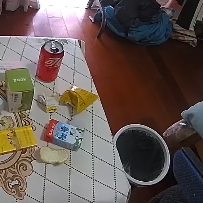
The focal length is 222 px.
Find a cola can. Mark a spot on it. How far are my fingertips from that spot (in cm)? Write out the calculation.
Where the fingertips would meet: at (81, 141), depth ≈ 13.1 cm
Cola can: at (49, 65), depth ≈ 57.4 cm
Ahead = object depth - fingertip depth = 57.4 - 13.1 = 44.3 cm
Right of the fingertips ≈ -8.3 cm
Down from the fingertips ≈ -8.3 cm
Straight-line distance = √(ahead² + right² + down²) = √(44.3² + (-8.3)² + (-8.3)²) = 45.8 cm
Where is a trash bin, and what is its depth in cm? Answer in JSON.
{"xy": [139, 153], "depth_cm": 88.6}
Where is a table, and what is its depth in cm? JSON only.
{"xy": [43, 199], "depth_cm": 41.7}
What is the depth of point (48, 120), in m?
0.548
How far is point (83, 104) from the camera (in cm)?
56.6
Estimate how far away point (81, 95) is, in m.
0.568
